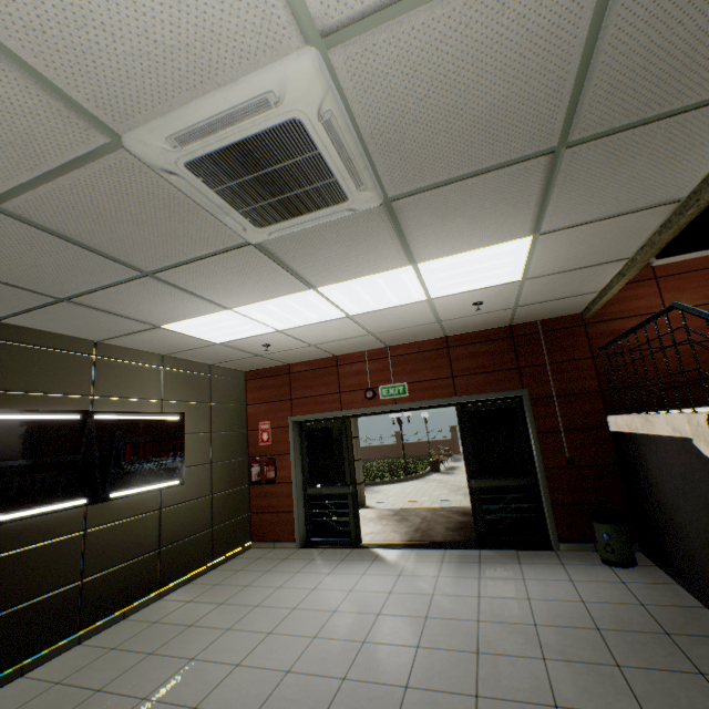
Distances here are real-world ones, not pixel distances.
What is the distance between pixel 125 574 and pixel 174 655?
145 cm

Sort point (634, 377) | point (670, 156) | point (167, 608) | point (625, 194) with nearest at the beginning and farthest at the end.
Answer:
point (670, 156), point (625, 194), point (167, 608), point (634, 377)

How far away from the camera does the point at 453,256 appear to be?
10.2 ft

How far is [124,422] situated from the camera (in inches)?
179

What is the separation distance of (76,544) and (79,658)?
3.41ft

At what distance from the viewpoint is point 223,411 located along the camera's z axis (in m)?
6.39

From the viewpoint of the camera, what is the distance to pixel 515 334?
5.61m

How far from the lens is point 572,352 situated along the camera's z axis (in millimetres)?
5297

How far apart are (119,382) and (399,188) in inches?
172

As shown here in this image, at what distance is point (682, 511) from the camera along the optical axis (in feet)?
11.8

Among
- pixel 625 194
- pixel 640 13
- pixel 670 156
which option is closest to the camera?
pixel 640 13

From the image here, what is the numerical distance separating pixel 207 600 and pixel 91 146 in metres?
4.97

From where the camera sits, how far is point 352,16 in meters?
1.23

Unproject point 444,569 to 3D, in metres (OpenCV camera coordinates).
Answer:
(1.19, 2.84, 4.67)

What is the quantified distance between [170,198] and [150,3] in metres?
1.01

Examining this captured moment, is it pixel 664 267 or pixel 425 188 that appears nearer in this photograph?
pixel 425 188

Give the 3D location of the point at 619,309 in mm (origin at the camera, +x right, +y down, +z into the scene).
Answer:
(3880, -656, 5184)

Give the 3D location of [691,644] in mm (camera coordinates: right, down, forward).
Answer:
(2654, 2279, 2789)

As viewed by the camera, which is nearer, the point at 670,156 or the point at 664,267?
the point at 670,156

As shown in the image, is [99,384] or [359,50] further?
[99,384]

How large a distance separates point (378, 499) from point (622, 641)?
34.7 ft

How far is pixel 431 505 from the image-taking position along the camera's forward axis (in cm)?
1099

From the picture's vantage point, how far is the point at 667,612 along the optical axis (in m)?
3.25
